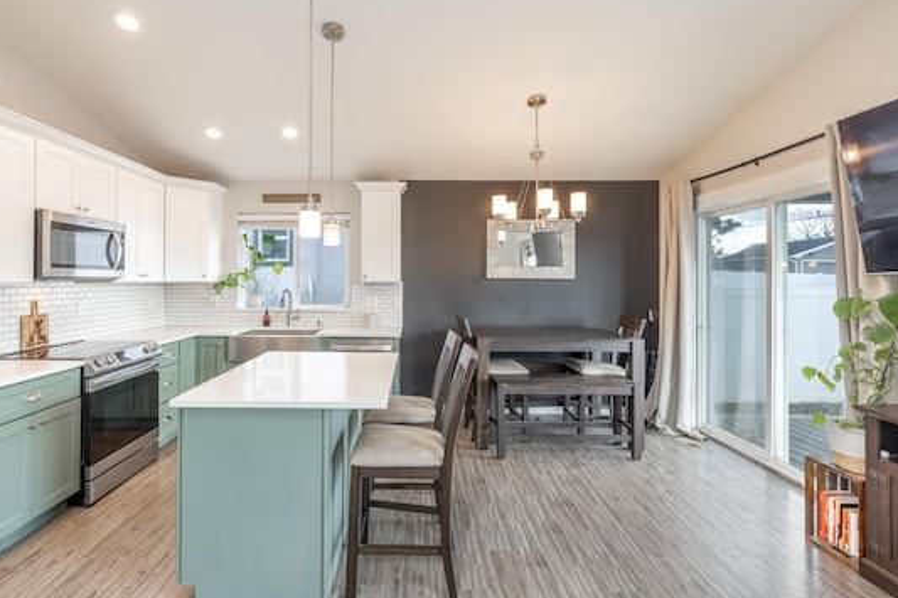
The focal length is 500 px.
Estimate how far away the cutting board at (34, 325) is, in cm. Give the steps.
Opposite edges: (33, 299), (34, 350)
Real size: about 35.5 cm
Apparent size = sqrt((34 - 33)^2 + (350 - 299)^2) = 51 px
Depth = focal length * real size / apparent size = 500 * 35.5 / 51 = 348.0 cm
